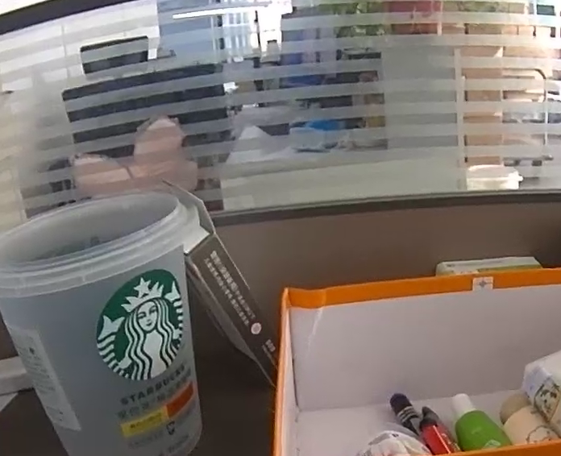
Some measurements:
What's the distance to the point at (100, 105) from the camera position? 508 mm.
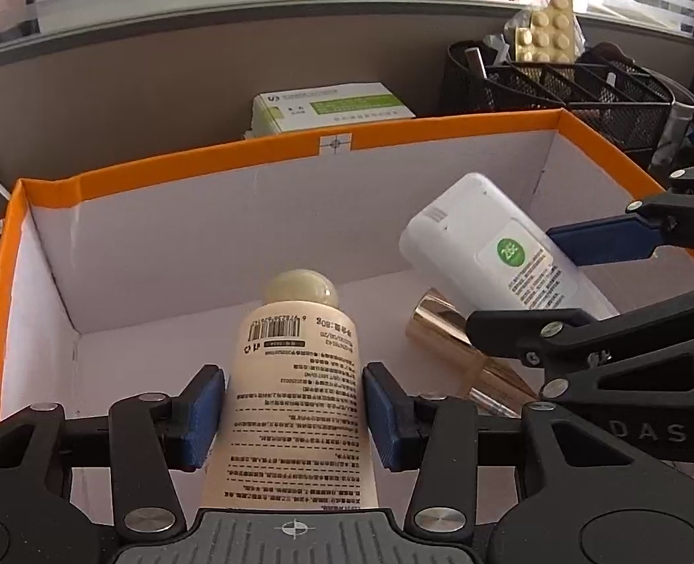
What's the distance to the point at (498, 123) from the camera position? 241 mm.
